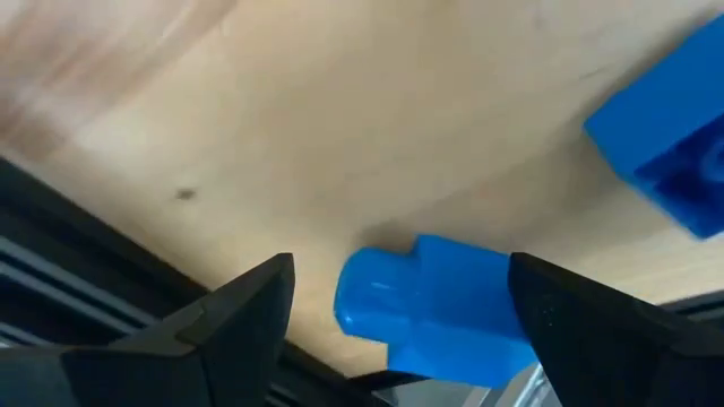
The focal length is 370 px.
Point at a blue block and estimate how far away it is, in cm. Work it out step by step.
Location: (423, 301)
Edges: (337, 287), (518, 323)
Apparent size = √((518 − 337)² + (323 − 287)²) = 185 px
Actual size ≈ 5.1 cm
Depth = focal length × actual size / apparent size = 370 × 5.1 / 185 = 10.2 cm
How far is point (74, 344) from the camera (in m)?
0.138
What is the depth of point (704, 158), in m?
0.070
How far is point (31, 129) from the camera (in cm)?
9.8
